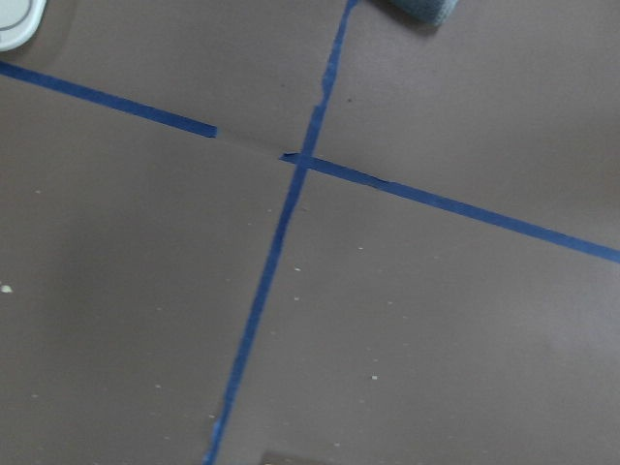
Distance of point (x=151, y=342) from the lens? 14 inches.
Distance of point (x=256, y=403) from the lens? 14 inches.
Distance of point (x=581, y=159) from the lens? 15 inches.
